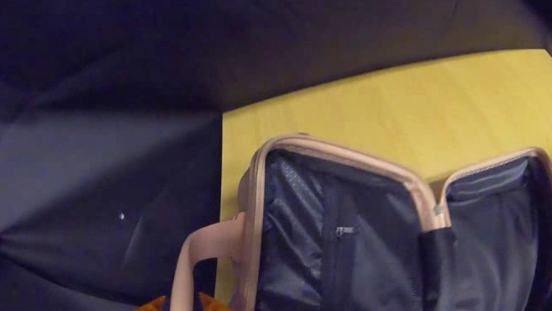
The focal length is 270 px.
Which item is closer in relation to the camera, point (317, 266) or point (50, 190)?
point (317, 266)

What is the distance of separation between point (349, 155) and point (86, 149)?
37.1 centimetres

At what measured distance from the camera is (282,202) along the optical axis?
7.76 inches

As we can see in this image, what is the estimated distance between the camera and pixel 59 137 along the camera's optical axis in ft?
0.987

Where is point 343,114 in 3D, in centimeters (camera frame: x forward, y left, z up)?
(42.9, -11.3, 7.4)

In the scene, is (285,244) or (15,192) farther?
(15,192)

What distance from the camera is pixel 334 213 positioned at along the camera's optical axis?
222mm

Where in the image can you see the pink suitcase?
[264, 202]

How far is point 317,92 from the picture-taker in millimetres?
459

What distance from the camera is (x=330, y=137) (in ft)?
1.366

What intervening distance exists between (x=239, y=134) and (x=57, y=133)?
301 mm

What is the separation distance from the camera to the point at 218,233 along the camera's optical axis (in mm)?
175

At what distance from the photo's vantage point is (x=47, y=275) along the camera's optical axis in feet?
0.998

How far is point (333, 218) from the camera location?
0.219 meters

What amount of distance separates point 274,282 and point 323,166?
0.107m

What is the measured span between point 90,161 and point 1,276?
293 millimetres

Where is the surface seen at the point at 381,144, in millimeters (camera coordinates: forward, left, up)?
(389, -163, 21)
